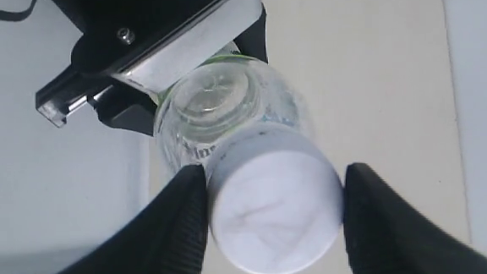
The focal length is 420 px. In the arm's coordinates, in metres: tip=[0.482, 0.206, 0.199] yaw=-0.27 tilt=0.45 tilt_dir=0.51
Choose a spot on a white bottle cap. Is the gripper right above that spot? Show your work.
White bottle cap: pixel (276, 193)
Going straight down, the gripper lands at: (174, 108)
Gap right in the image: about -0.006 m (measured in the arm's xy plane; from this camera angle, the point appears right of the landing spot)
Gap up in the image: about 0.007 m (measured in the arm's xy plane; from this camera angle, the point appears below the landing spot)
Image right, in the arm's axes = (cos(yaw), sin(yaw)) = (cos(-0.27), sin(-0.27)) = (0.964, -0.267)
Image up, in the arm's axes = (-sin(yaw), cos(yaw)) = (0.267, 0.964)
Move = gap right * image right + gap up * image up = -0.006 * (0.964, -0.267) + 0.007 * (0.267, 0.964) = (-0.004, 0.008) m
New position = tip + move = (0.482, 0.206) + (-0.004, 0.008) = (0.478, 0.214) m
Distance to move = sqrt((-0.004)^2 + 0.008^2) = 0.009 m
Lined up (within 0.02 m)? 0.009 < 0.02, so yes
